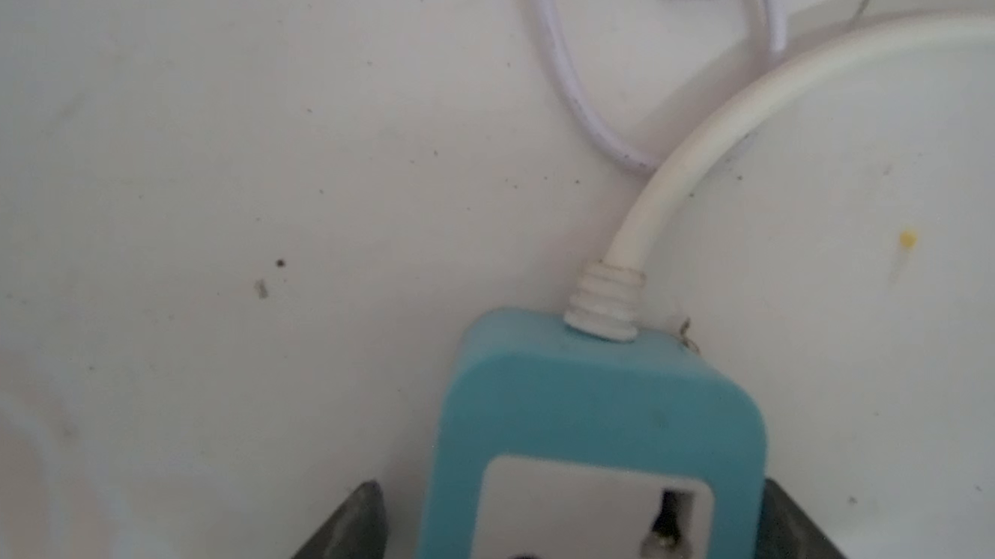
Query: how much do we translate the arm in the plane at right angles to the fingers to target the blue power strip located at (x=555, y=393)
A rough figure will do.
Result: Aligning the claw with the blue power strip located at (x=555, y=393) in the gripper's frame takes 3 mm left and 34 mm up.
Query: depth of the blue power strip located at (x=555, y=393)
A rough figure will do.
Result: The camera sees the blue power strip located at (x=555, y=393) at a depth of 75 mm.
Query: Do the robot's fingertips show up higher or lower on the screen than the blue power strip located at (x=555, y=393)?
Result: In the picture, the robot's fingertips appear lower than the blue power strip located at (x=555, y=393).
